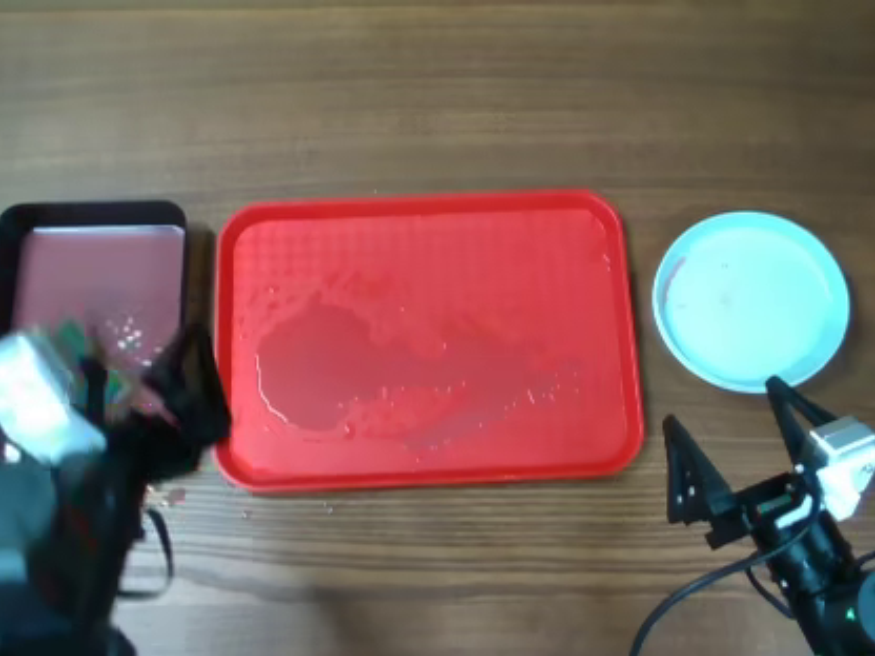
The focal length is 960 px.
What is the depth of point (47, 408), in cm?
65.1
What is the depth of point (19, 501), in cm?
49.0
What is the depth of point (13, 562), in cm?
47.1
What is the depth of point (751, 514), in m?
0.662
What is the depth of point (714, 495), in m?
0.663
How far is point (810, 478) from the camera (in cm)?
73.9
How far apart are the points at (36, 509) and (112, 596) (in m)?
0.101
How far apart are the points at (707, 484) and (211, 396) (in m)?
0.344
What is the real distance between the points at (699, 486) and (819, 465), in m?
0.122
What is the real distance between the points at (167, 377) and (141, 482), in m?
0.073
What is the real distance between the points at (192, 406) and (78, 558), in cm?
11.7
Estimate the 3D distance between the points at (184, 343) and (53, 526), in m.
0.169
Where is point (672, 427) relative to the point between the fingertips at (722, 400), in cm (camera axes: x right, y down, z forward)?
-4.4, 2.0, -2.3
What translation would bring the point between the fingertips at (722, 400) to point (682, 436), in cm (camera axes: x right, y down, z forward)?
-3.9, 2.5, -3.5
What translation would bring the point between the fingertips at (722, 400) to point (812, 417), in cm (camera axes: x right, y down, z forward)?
6.4, 1.2, -1.4
